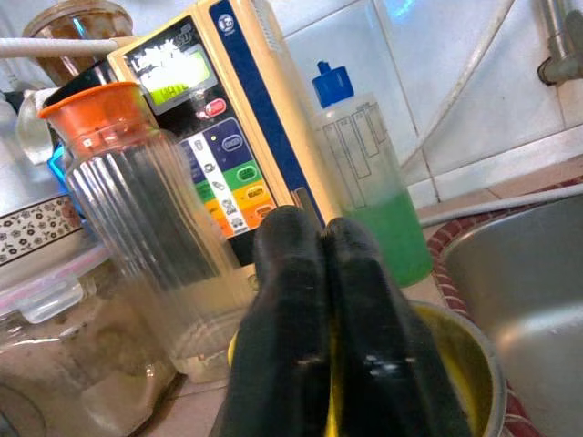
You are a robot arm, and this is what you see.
Between the surface at (216, 204) and the surface at (426, 135), the one closer to the camera is the surface at (216, 204).
The distance separating the surface at (121, 396) and the surface at (277, 45) is roughly 31.2 cm.
The real-world distance between the surface at (352, 43) and the surface at (346, 156) is approximately 21.9 cm.
A straight line from the surface at (216, 204) to the surface at (426, 135) would be 27.3 cm long.
The distance from the camera to the surface at (94, 157) is 26.7 cm.
